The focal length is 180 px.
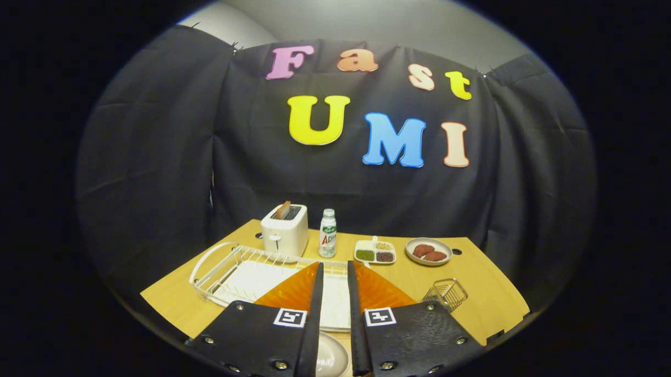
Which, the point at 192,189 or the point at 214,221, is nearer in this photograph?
the point at 192,189

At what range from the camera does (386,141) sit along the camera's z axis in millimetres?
875

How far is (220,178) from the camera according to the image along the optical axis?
3.015 ft

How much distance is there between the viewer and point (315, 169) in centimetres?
91.0

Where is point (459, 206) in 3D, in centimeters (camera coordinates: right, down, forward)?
(70.7, 10.9, 84.7)

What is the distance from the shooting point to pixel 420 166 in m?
0.878

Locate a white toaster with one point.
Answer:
[284,230]

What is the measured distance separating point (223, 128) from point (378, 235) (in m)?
1.158

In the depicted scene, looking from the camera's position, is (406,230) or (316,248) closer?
(316,248)

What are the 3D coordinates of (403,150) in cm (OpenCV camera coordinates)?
(35.4, -22.9, 87.6)

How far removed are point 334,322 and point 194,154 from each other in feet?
3.557

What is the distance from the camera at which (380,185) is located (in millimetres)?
907

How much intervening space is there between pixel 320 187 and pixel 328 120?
0.411 m

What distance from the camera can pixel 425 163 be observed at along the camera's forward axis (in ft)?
2.869

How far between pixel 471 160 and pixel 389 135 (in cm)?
53.4

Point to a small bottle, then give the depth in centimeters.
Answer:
(327, 232), 54.4 centimeters

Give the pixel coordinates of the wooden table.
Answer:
(476,268)

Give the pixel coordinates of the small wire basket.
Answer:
[446,293]

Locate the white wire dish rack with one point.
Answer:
[224, 264]

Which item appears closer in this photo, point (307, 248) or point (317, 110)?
point (307, 248)

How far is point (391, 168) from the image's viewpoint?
892mm

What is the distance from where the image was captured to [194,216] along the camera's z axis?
800mm

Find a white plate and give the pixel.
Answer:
[329,359]
